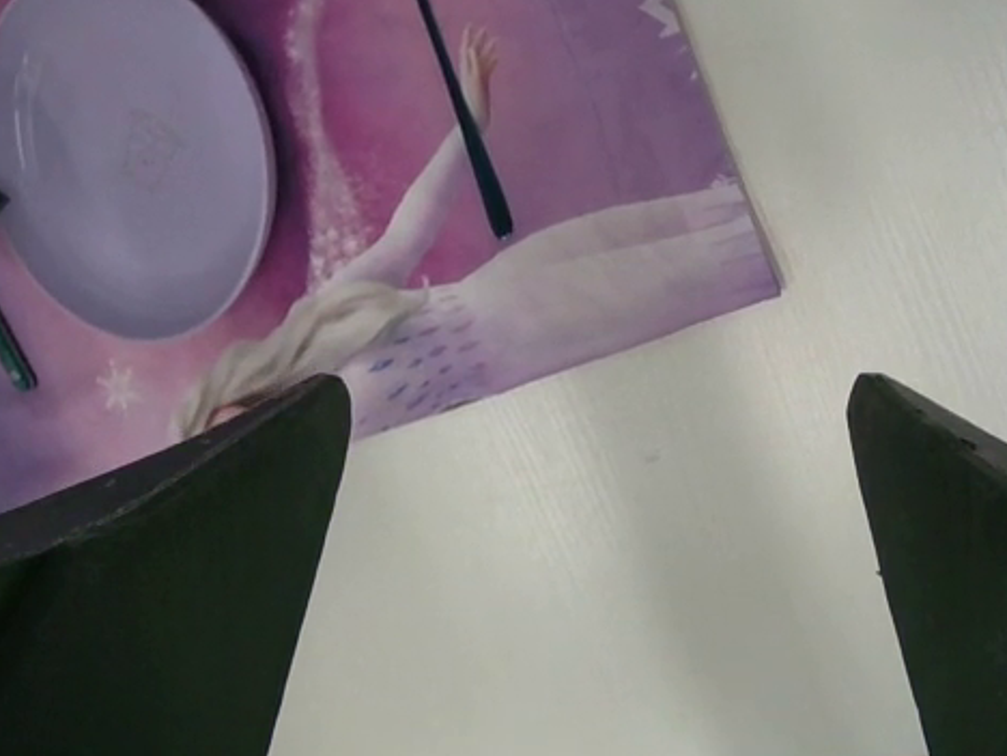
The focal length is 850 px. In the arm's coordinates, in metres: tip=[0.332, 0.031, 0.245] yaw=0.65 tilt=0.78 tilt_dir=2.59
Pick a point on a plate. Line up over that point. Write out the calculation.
Plate: pixel (123, 123)
Going straight down, the gripper lands at: (781, 236)
Error right in the picture ≈ -0.355 m
Error up in the picture ≈ 0.047 m
Picture right, in the arm's axes = (cos(yaw), sin(yaw)) = (cos(0.65), sin(0.65)) = (0.796, 0.605)
Picture up, in the arm's axes = (-sin(yaw), cos(yaw)) = (-0.605, 0.796)
Move = error right × picture right + error up × picture up = -0.355 × (0.796, 0.605) + 0.047 × (-0.605, 0.796) = (-0.311, -0.177) m
Target = tip + move = (0.332, 0.031) + (-0.311, -0.177) = (0.021, -0.146) m
Length of the move = √((-0.311)² + (-0.177)²) = 0.358 m
Lined up before moving (within 0.02 m)? 0.358 ≥ 0.02, so no
